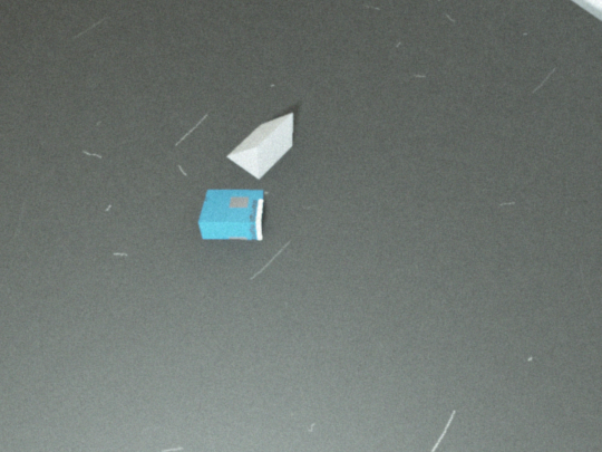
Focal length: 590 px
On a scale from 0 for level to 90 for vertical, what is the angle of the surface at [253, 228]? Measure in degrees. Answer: 89
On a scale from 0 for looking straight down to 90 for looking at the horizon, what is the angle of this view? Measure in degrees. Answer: 28
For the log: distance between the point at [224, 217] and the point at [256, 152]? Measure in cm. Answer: 6
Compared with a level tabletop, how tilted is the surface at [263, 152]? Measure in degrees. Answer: 90
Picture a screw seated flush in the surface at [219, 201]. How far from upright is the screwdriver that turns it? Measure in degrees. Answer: 31
